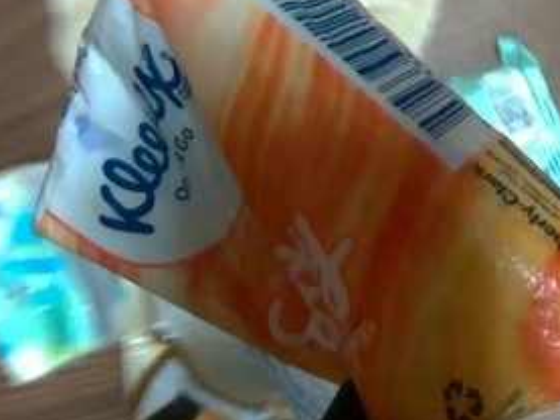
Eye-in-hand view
> Depth ordering question: the surface at <445, 160> in front of the surface at <197, 376> relative to the camera? Return JSON.
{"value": true}
> What's the distance from my viewpoint to the surface at <144, 344>, in centimeters? Return JSON.
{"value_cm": 28.7}
> Relative to the camera, is the surface at <237, 148> farther off than the surface at <31, 380>? Return JSON.
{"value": false}
> distance camera the surface at <506, 229>
Answer in centimeters. Return JSON.
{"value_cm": 6.8}
> Give an estimate of the distance between the surface at <237, 148> and the surface at <445, 160>. Answer in centimeters. Return JSON.
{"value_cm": 2.5}
